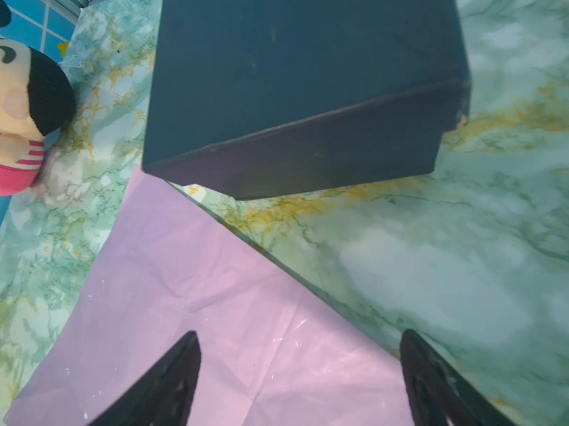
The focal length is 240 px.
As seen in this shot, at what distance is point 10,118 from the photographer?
279 millimetres

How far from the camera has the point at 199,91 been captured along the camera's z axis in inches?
4.31

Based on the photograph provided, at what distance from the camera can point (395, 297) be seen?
0.415ft

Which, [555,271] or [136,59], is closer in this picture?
[555,271]

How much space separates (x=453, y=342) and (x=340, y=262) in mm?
64

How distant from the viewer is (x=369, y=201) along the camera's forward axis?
14.2 centimetres

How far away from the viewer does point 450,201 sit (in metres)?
0.124

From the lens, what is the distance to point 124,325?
0.209 metres

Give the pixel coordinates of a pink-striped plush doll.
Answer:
[1,121]

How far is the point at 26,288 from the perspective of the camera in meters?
0.310

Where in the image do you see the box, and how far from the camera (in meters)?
(301, 92), 0.084 meters

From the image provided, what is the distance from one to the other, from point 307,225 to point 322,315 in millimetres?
51

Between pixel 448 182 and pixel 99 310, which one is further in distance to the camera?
pixel 99 310

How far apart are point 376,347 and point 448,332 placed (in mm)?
35

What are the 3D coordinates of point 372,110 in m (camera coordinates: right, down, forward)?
(0.029, -0.032, 0.077)

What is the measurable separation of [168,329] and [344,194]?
0.532 ft

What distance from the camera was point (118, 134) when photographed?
28.2 cm

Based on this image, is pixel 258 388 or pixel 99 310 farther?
pixel 99 310

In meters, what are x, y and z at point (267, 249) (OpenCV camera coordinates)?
(-0.011, 0.023, 0.165)
